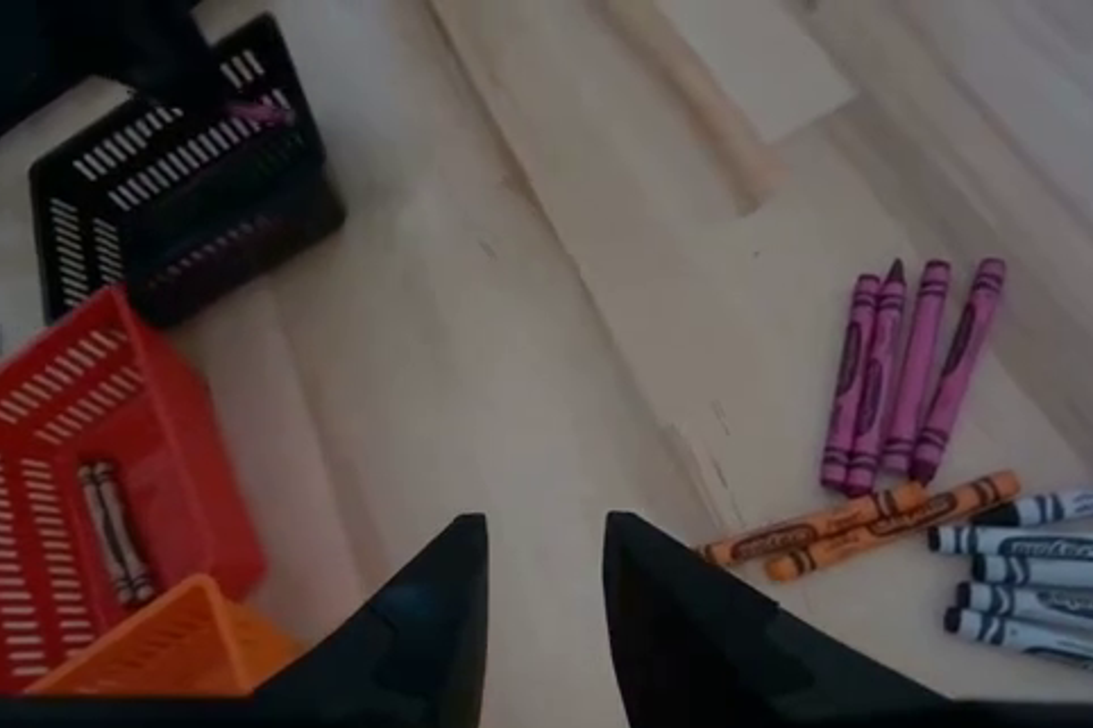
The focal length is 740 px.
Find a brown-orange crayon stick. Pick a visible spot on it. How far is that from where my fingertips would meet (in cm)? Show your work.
Where the fingertips would meet: at (546, 538), depth ≈ 10.9 cm
Brown-orange crayon stick: at (994, 488), depth ≈ 23.7 cm
Forward = object depth − fingertip depth = 23.7 − 10.9 = 12.8 cm
Right of the fingertips ≈ 15.8 cm
Down from the fingertips ≈ 0.6 cm
Total distance = √(forward² + right² + down²) = √(12.8² + 15.8² + 0.6²) = 20.3 cm
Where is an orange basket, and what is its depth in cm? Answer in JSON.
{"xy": [196, 647], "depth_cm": 28.9}
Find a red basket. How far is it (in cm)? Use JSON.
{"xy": [96, 395], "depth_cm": 36.4}
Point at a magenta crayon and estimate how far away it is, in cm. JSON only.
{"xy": [978, 314], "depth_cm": 25.5}
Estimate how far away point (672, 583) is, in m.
0.081
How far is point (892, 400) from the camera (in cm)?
26.1
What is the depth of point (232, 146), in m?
0.401
